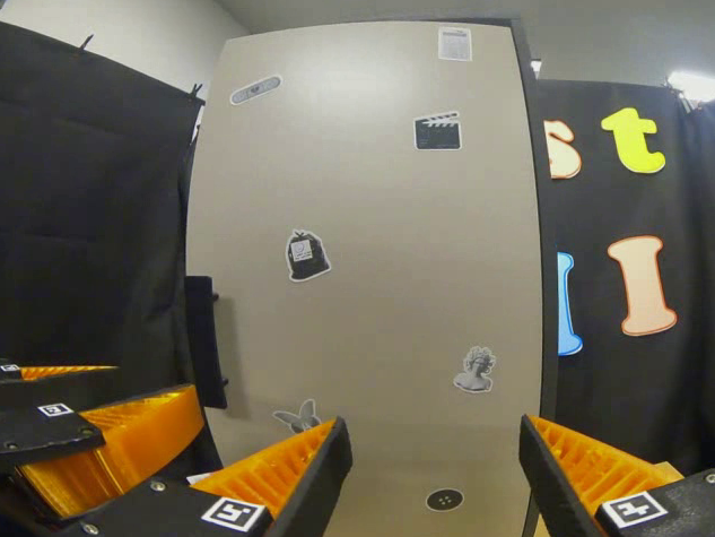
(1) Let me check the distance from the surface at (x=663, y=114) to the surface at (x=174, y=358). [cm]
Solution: 166.3 centimeters.
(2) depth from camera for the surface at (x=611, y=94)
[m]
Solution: 0.830 meters.
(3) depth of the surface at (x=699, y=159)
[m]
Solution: 0.661 meters.
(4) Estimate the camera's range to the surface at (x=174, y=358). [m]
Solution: 0.832 meters.
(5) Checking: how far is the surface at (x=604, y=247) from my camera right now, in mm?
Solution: 740 millimeters.
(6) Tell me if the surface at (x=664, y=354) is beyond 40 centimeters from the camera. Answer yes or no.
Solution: Yes.
